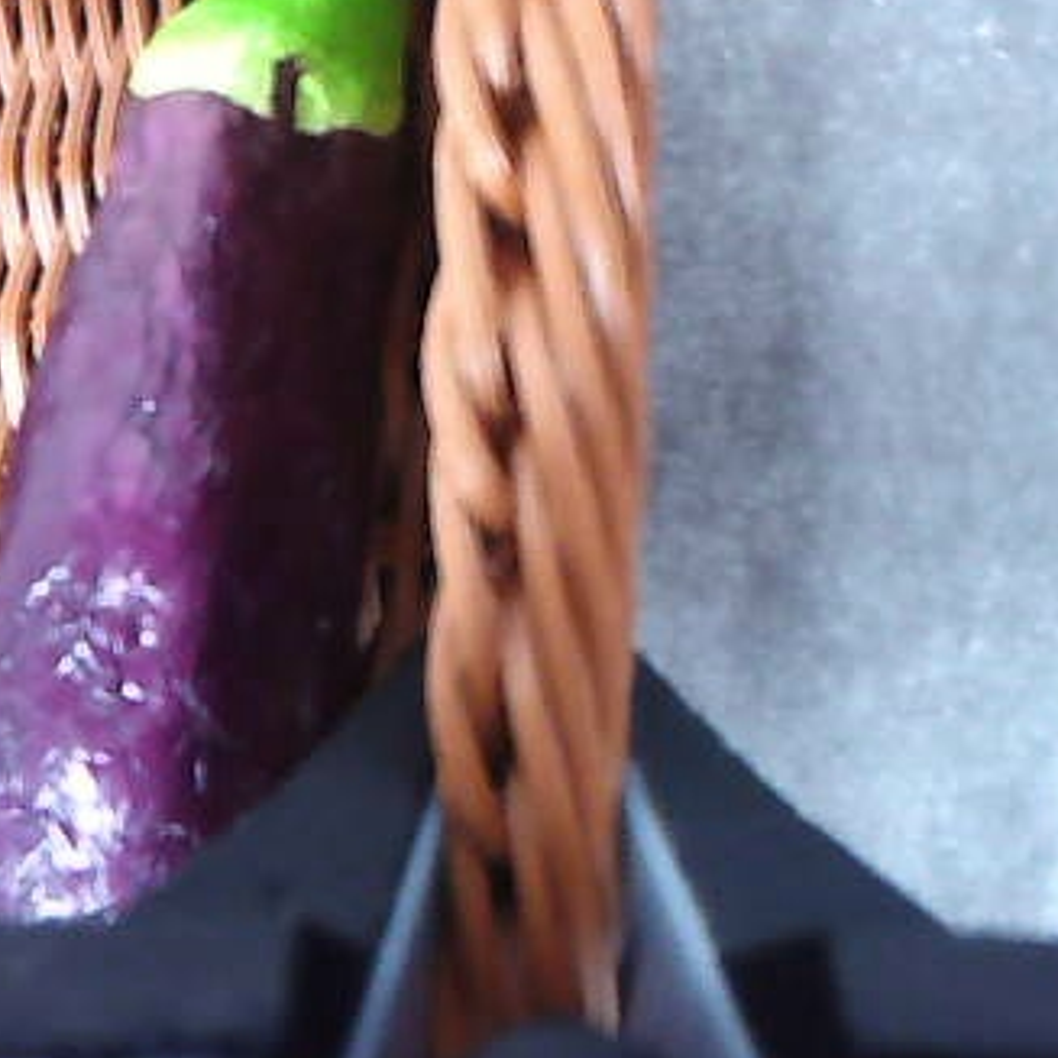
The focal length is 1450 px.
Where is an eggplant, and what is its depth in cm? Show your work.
Pixel: (169, 603)
Opposite edges: (41, 359), (375, 417)
Size in the image = √((375 - 41)² + (417 - 359)²) = 339 px
Physical size ≈ 3.2 cm
Distance = focal length × physical size / size in the image = 1450 × 3.2 / 339 = 13.7 cm
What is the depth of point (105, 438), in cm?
13.3
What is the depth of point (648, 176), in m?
0.09
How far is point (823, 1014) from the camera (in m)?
0.06
